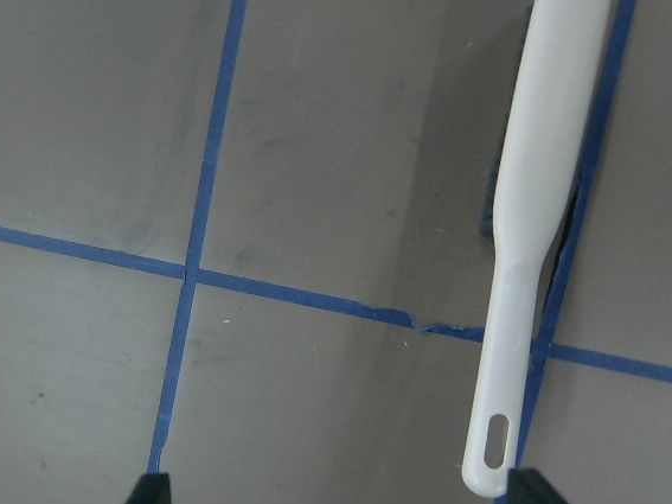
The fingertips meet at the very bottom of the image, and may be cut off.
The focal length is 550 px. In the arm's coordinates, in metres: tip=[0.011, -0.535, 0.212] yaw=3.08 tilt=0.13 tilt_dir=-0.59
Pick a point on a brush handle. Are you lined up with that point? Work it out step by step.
Brush handle: pixel (568, 29)
Going straight down, the gripper lands at: (349, 362)
Gap right in the picture ≈ 0.117 m
Gap up in the picture ≈ 0.188 m
Picture right, in the arm's axes = (cos(yaw), sin(yaw)) = (cos(3.08), sin(3.08)) = (-0.998, 0.062)
Picture up, in the arm's axes = (-sin(yaw), cos(yaw)) = (-0.062, -0.998)
Move = gap right · picture right + gap up · picture up = 0.117 · (-0.998, 0.062) + 0.188 · (-0.062, -0.998) = (-0.128, -0.180) m
Goal = tip + move = (0.011, -0.535) + (-0.128, -0.180) = (-0.117, -0.715) m
Length of the move = √((-0.128)² + (-0.180)²) = 0.221 m
Lined up (within 0.02 m)? 0.221 ≥ 0.02, so no
